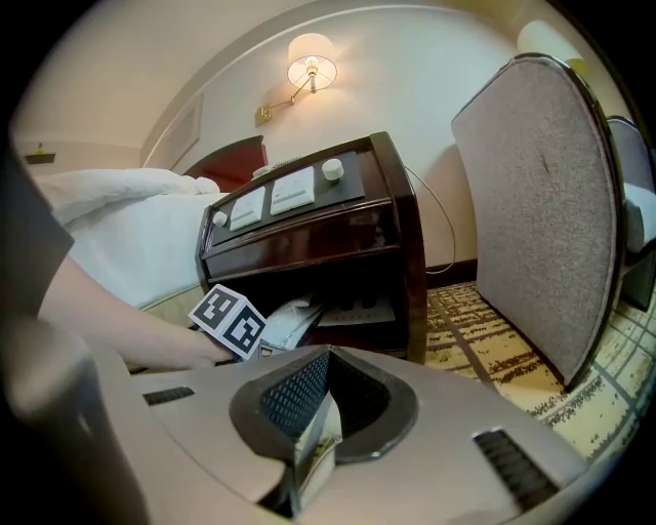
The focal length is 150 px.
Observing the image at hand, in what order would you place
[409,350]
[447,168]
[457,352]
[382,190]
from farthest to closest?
[447,168] > [457,352] > [409,350] > [382,190]

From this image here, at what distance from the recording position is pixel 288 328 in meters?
0.326

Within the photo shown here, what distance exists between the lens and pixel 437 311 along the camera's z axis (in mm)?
493

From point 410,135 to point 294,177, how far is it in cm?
69.1

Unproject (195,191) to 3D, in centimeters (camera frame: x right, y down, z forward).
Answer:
(-55.1, -31.2, 48.6)

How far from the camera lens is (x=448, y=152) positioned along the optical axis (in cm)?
51.7

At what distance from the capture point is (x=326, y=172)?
8.85 inches

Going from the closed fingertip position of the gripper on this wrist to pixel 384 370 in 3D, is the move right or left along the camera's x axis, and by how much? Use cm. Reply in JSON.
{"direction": "right", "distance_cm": 3.7}

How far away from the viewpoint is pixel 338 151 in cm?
25.5

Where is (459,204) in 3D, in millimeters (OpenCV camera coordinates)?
(607, -288, 563)

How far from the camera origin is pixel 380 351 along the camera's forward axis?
257 millimetres

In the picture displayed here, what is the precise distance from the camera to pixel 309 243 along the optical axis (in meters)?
0.246

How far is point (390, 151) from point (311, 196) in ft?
0.492

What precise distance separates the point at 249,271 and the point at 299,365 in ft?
0.866

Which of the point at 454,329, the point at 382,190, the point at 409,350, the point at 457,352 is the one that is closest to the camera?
the point at 382,190

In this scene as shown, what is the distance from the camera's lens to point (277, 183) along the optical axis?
28.1 cm

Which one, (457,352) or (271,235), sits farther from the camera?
(457,352)

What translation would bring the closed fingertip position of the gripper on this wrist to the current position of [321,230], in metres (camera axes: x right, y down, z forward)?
(-0.004, -0.109, 0.129)

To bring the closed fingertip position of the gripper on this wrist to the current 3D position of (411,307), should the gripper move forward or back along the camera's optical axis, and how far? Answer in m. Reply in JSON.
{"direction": "forward", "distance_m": 0.111}

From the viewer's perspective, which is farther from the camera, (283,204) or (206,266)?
(206,266)

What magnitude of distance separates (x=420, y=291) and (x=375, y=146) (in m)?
0.248

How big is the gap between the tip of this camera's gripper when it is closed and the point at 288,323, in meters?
0.260

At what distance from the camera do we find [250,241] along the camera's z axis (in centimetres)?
27.6

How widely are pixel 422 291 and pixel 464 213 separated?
2.214ft

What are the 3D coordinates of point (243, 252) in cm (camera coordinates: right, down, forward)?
(-17.2, -2.8, 28.9)

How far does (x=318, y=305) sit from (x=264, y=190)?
0.316m

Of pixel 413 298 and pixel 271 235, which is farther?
pixel 271 235
